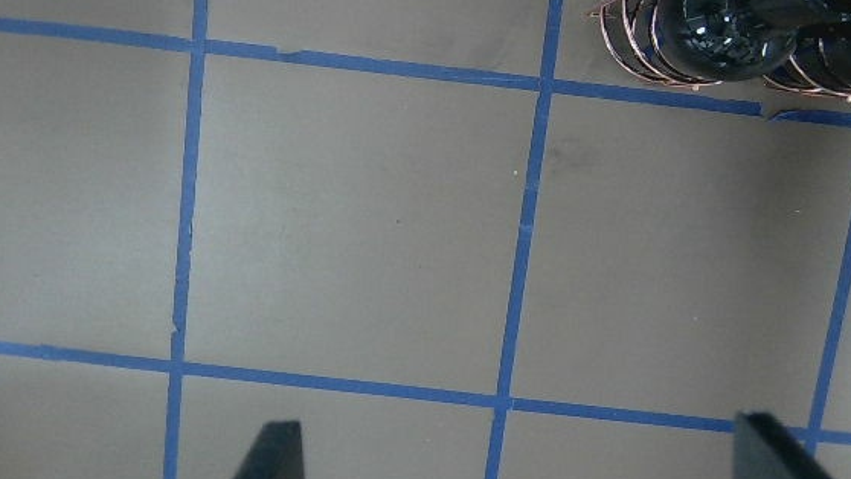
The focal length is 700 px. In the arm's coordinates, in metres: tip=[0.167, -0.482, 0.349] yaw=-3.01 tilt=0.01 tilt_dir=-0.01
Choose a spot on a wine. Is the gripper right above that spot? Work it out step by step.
Wine: pixel (725, 11)
Where the gripper would land: (482, 206)
Gap right in the picture ≈ 0.107 m
Gap up in the picture ≈ 0.114 m
Picture right, in the arm's axes = (cos(yaw), sin(yaw)) = (cos(-3.01), sin(-3.01)) = (-0.991, -0.131)
Picture up, in the arm's axes = (-sin(yaw), cos(yaw)) = (0.131, -0.991)
Move = gap right × picture right + gap up × picture up = 0.107 × (-0.991, -0.131) + 0.114 × (0.131, -0.991) = (-0.091, -0.127) m
Goal = tip + move = (0.167, -0.482) + (-0.091, -0.127) = (0.076, -0.609) m
Distance to move = √((-0.091)² + (-0.127)²) = 0.156 m
Lined up (within 0.02 m)? 0.156 ≥ 0.02, so no
